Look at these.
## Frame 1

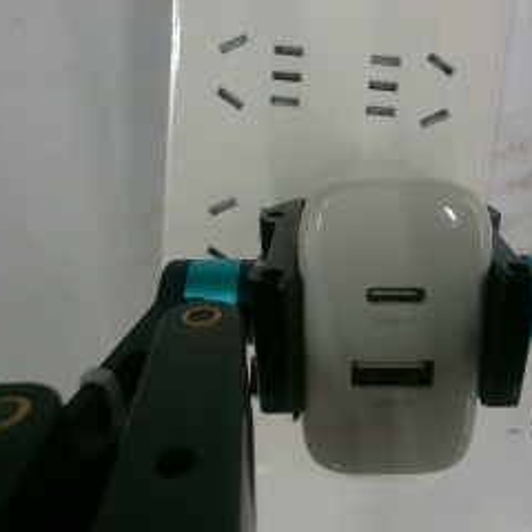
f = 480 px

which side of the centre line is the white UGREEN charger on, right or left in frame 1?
Right
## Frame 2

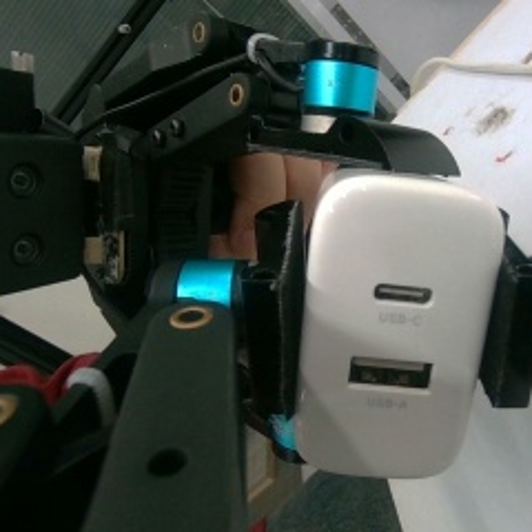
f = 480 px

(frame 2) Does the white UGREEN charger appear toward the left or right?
Right
